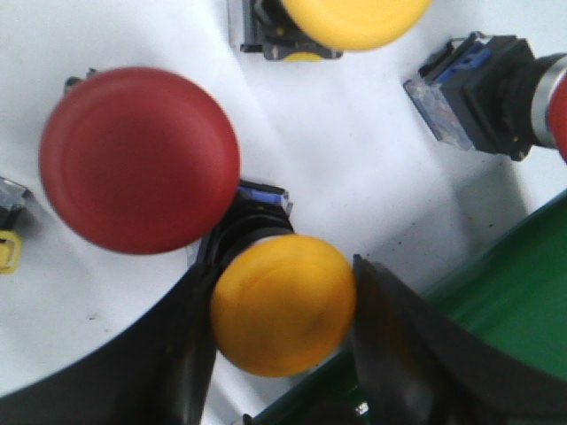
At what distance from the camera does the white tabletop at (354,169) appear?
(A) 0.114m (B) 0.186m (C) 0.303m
B
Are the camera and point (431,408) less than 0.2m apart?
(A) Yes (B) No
A
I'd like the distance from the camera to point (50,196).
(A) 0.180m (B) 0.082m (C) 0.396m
B
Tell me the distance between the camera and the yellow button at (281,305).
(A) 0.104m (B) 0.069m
A
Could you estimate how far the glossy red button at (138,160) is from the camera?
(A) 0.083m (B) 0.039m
A
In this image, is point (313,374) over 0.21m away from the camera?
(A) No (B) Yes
A
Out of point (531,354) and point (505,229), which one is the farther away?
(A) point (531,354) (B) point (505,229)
B
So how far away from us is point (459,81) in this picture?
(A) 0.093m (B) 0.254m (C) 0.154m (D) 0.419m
C
